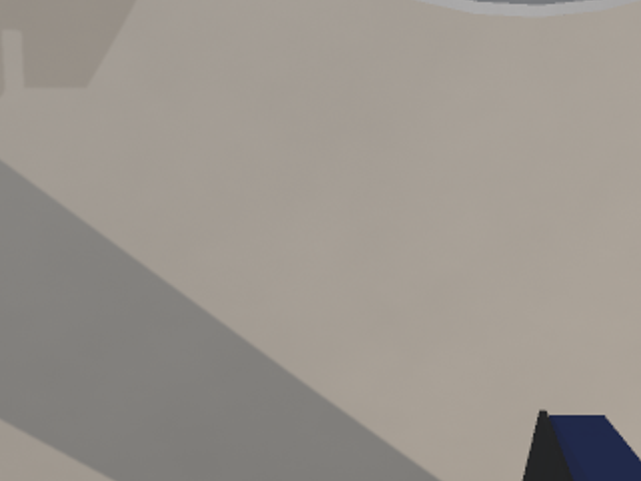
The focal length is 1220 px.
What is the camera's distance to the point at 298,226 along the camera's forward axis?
1.272 ft

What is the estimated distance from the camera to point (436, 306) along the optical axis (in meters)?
0.413

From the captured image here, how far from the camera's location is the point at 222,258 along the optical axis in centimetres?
39.1

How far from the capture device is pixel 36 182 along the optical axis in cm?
36.6

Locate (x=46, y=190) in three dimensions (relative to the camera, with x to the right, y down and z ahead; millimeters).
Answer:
(-84, -15, 368)

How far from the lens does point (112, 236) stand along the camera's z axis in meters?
0.381

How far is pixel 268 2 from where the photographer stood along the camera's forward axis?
1.123 ft

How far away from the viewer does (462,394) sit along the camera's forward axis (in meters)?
0.438

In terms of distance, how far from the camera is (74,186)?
369mm

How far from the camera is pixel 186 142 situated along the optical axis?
14.36 inches
